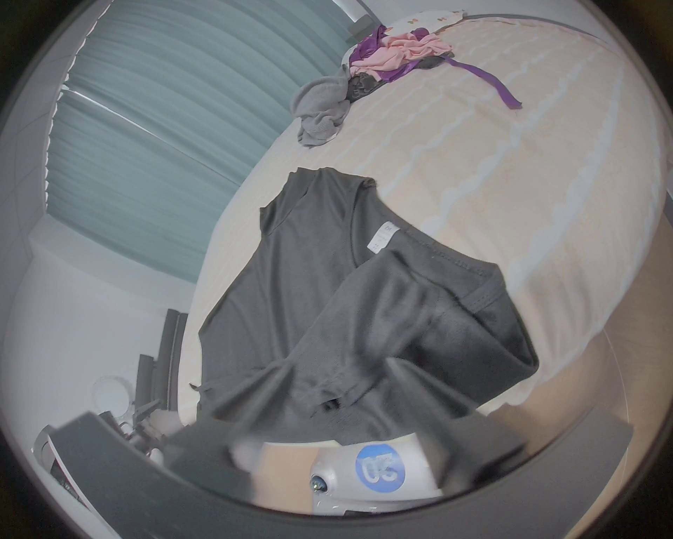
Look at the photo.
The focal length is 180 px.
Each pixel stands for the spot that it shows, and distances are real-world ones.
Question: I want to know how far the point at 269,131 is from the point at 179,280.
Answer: Roughly 219.7 centimeters.

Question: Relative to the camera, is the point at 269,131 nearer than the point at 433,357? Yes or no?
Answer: No.

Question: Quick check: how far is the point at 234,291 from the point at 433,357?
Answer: Roughly 39.8 centimeters.

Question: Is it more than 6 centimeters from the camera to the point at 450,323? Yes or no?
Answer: Yes.

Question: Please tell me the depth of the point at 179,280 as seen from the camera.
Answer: Roughly 200.1 centimeters.

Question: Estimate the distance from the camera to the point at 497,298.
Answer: Roughly 8.6 centimeters.

